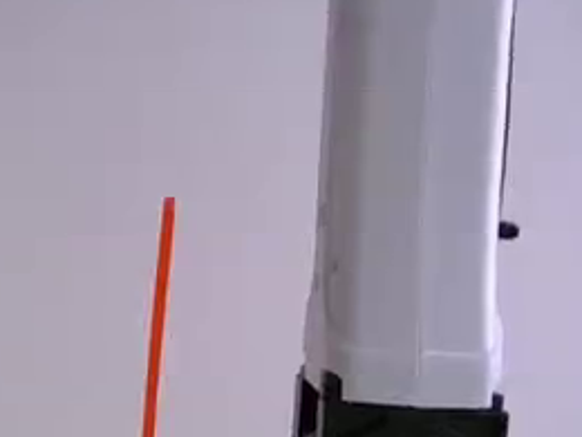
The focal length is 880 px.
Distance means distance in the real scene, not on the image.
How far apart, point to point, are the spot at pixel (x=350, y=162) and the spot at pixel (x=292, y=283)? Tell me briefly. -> 60.3 cm
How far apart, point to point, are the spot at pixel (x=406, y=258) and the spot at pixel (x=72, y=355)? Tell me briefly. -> 64.4 cm
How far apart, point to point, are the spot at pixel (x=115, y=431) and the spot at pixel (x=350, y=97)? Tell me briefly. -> 68.3 cm
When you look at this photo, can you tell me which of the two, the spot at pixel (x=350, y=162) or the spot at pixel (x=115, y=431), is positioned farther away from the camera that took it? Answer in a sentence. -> The spot at pixel (x=115, y=431) sits farther back.
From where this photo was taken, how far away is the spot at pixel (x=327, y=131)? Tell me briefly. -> 29.6 cm.
